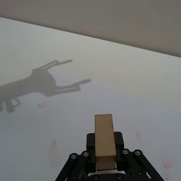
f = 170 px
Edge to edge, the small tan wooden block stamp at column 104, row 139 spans 0.019 m.
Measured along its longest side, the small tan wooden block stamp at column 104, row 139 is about 0.051 m.
